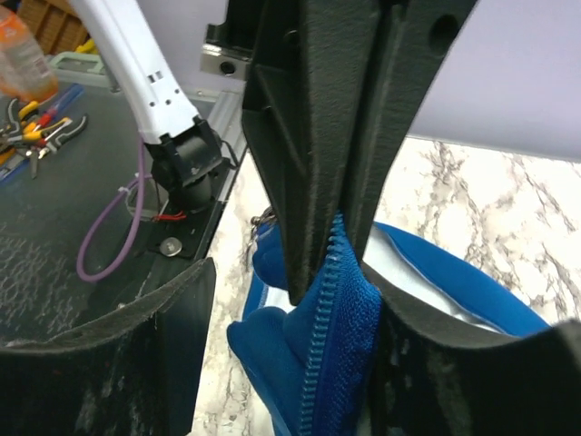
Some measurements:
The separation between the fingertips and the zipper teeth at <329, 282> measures 6.0 centimetres.
